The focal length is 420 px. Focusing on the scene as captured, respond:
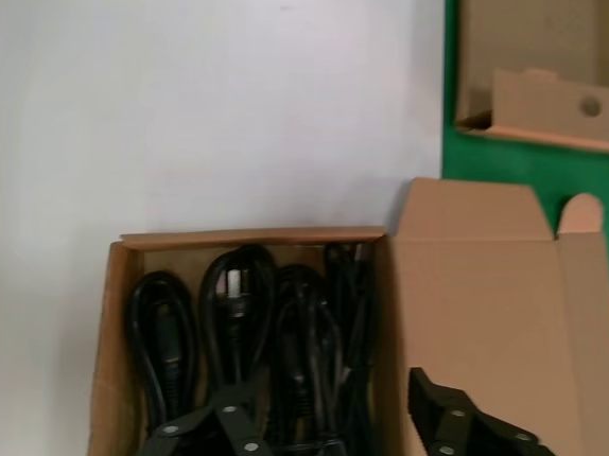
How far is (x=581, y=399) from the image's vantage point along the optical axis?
34.3 cm

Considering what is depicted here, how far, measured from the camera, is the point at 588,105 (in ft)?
1.04

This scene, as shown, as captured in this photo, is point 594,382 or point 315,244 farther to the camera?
point 594,382

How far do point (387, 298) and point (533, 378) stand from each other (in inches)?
5.86

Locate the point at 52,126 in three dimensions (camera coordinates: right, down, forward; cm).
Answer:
(-19.4, -7.8, 32.2)

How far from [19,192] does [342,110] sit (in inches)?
10.13

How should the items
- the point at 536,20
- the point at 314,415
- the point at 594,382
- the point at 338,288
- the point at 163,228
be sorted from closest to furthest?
the point at 314,415 < the point at 338,288 < the point at 163,228 < the point at 594,382 < the point at 536,20

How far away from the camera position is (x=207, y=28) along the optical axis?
0.34 metres

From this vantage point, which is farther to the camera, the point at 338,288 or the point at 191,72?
the point at 191,72

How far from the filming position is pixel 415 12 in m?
0.36

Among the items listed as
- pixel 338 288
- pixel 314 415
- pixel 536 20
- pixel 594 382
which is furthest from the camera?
pixel 536 20

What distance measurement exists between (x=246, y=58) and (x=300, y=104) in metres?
0.06

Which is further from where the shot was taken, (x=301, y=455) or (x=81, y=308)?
(x=81, y=308)

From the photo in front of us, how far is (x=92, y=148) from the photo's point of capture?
324 mm

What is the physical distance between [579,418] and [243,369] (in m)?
0.28

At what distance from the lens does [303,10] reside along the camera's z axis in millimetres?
352

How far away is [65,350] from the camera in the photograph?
307 mm

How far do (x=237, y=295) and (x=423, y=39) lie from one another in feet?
0.89

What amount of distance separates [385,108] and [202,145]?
0.509 ft

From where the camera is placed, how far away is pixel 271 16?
1.143 ft

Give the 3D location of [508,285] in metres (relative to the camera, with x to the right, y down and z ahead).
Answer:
(0.163, 0.046, 0.326)

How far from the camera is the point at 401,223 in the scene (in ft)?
0.95

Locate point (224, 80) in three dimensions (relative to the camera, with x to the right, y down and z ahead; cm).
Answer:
(-6.5, -12.1, 33.9)
